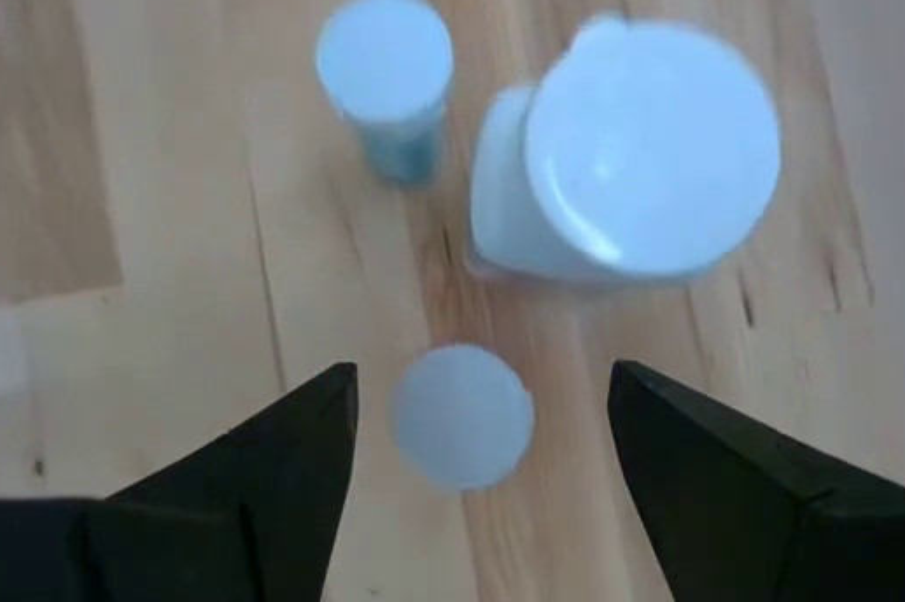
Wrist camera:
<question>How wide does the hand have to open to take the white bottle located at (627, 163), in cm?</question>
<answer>5 centimeters.</answer>
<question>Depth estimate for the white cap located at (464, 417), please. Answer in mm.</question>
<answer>105 millimeters.</answer>
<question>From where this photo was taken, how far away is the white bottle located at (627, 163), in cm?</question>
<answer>8 centimeters.</answer>
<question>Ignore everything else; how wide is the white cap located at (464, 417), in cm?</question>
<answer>3 centimeters.</answer>
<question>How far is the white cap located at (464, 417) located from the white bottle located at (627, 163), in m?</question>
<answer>0.05 meters.</answer>
